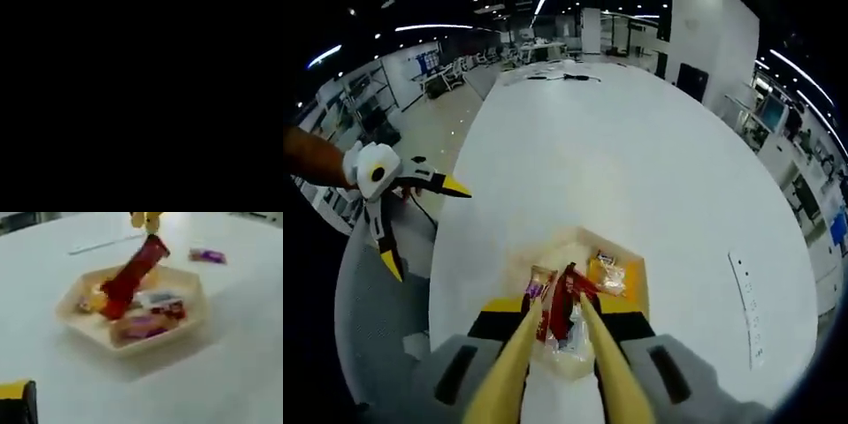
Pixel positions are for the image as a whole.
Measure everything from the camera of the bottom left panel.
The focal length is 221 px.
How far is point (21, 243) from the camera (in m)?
0.680
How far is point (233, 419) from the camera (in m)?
0.170
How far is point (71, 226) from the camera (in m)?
0.835
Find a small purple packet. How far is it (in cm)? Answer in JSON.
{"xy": [206, 256], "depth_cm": 48.0}
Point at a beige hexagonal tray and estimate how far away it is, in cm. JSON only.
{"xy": [73, 314], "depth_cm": 29.6}
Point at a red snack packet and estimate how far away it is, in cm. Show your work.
Position in the image: (130, 270)
Endpoints: (104, 311), (159, 237)
Size in the image = √((159 − 104)² + (311 − 237)²) = 92 px
Real size ≈ 12.1 cm
Depth = focal length × real size / size in the image = 221 × 12.1 / 92 = 29.1 cm
